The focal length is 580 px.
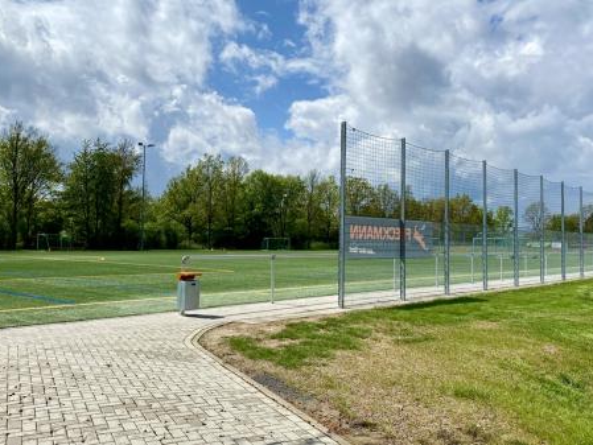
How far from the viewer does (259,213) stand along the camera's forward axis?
241 feet

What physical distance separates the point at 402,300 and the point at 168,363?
764 cm

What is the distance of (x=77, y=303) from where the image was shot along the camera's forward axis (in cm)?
1286

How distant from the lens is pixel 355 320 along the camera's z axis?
33.2 ft

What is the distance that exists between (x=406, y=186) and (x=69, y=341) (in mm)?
8133

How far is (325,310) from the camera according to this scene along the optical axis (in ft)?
37.8

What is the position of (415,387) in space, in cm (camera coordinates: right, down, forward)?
(127, 177, 613)

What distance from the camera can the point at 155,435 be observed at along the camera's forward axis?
4.50 m

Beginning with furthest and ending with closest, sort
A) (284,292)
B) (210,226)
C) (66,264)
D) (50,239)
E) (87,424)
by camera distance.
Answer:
(210,226), (50,239), (66,264), (284,292), (87,424)

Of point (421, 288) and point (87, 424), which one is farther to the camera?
point (421, 288)

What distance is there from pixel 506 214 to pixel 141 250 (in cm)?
4678

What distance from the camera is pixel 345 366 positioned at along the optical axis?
6.95 metres

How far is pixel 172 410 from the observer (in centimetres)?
513

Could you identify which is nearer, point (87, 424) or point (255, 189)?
point (87, 424)

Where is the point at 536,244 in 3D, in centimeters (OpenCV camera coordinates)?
(843, 79, 1989)

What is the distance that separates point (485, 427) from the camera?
507 centimetres

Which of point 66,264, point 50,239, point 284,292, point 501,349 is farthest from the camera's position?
point 50,239

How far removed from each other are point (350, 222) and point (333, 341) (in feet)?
14.0

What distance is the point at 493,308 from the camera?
1250cm

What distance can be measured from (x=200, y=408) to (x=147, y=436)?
2.58 ft

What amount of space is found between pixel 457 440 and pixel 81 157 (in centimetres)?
6516

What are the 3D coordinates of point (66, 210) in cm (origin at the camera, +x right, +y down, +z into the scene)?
(-2416, -125, 6212)

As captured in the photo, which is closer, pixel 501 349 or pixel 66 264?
pixel 501 349
